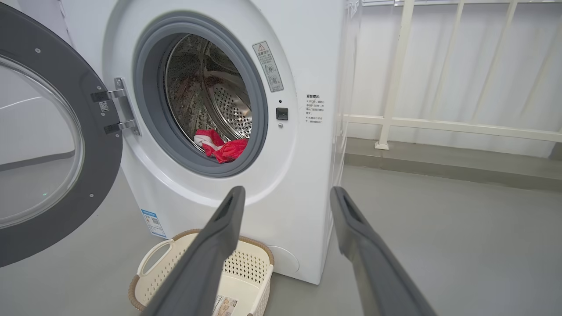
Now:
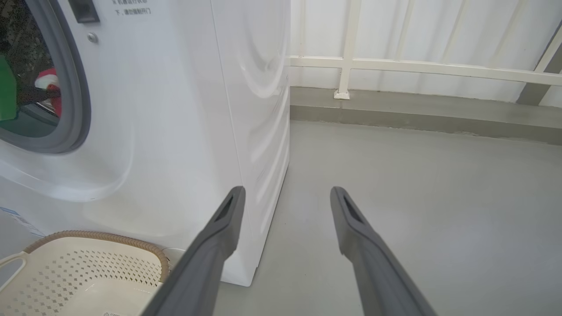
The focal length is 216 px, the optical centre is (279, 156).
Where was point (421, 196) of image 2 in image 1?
[455, 235]
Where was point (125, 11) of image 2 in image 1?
[310, 121]
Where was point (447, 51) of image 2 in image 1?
[475, 114]
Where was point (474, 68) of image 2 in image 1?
[501, 129]
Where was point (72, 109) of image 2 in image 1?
[248, 155]
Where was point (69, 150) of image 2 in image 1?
[229, 175]
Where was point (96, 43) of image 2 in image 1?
[281, 128]
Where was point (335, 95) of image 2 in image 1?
[376, 145]
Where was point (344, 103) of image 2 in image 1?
[384, 153]
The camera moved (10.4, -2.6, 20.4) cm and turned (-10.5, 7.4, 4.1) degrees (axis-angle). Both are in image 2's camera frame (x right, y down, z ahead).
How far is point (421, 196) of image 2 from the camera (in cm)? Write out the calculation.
Same point in image 1: (455, 235)
Lens distortion: too large to triangulate
Estimated depth ≈ 59.9 cm
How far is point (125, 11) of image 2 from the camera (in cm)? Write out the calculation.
Same point in image 1: (310, 121)
Lens distortion: small
Without the rotation = (310, 121) rotated by (10.5, -7.4, -4.1) degrees = (279, 78)
Parallax in x = 279 − 125 = 154 px
Pixels from centre = 279 − 279 = 0 px
Depth = (focal length × move right − pixels from centre × move ahead) / parallax = (216 × 10.4 − 0 × 20.4) / 154 = (2246.4 − 0) / 154 = 2246.4 / 154 = 14.6 cm
